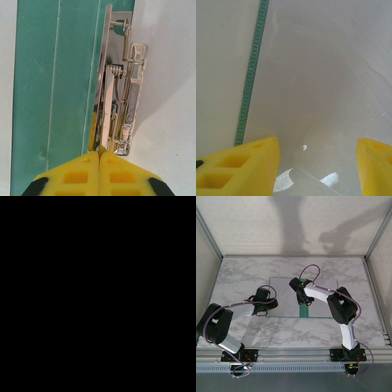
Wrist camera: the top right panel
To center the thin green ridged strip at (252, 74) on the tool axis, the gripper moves 3.5 cm left and 3.9 cm up.
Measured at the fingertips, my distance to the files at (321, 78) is 4.0 cm.
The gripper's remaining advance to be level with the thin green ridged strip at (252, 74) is 1.1 cm.
